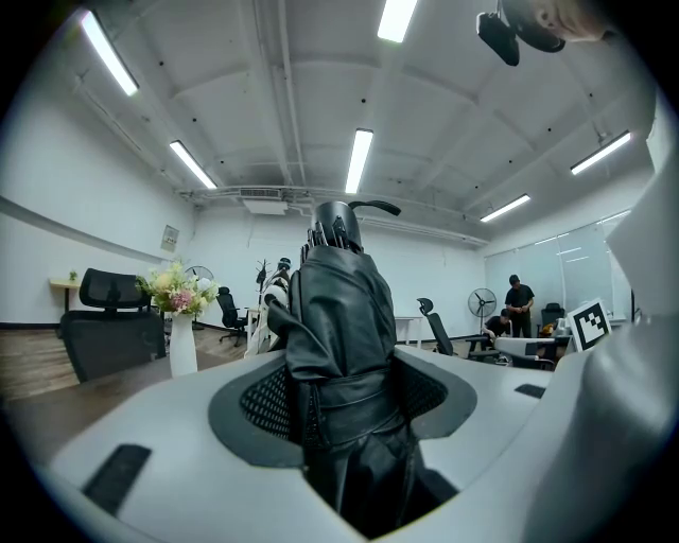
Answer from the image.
### distance from camera to point (381, 249)?
3.57 meters

### delta depth point (267, 249) vs point (373, 155)?
0.83 meters

### Quick one: depth of point (351, 132)?
2.01 meters

### In this image, is point (474, 344) over 2.6 meters away from the camera?
no

### Determine the distance from point (230, 325) to point (381, 249).
3.44 meters

